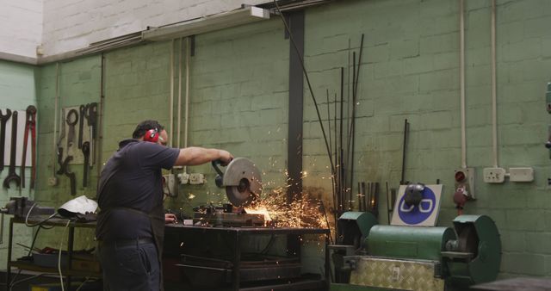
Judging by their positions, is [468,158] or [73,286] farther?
[73,286]

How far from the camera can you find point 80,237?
643 centimetres

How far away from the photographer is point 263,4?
5.06m

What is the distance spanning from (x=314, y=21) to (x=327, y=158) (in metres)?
1.00

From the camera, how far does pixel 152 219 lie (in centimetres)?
383

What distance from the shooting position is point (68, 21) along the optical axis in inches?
271

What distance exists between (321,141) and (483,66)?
1.25 m

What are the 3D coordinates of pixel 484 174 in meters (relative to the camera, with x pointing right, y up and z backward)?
(1.20, -0.17, -3.84)

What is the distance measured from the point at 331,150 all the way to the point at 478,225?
1370mm

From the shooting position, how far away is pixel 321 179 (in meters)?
4.65

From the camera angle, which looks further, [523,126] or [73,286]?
[73,286]

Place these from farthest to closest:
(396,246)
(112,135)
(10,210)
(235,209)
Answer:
(112,135)
(10,210)
(235,209)
(396,246)

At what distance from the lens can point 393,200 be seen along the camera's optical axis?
4223 mm

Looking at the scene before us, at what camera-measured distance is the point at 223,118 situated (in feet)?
17.6

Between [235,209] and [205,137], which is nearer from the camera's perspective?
[235,209]

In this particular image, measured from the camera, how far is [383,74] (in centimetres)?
439

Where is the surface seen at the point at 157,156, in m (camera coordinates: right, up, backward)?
(-0.67, -0.06, -3.79)

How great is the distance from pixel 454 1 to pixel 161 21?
9.36ft

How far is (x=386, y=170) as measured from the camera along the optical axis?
4312mm

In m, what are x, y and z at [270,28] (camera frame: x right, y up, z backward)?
(-0.04, 0.88, -5.07)

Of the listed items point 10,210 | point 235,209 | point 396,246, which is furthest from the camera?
point 10,210

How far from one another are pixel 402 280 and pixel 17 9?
5175 millimetres

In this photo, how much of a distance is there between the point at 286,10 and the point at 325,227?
162 centimetres
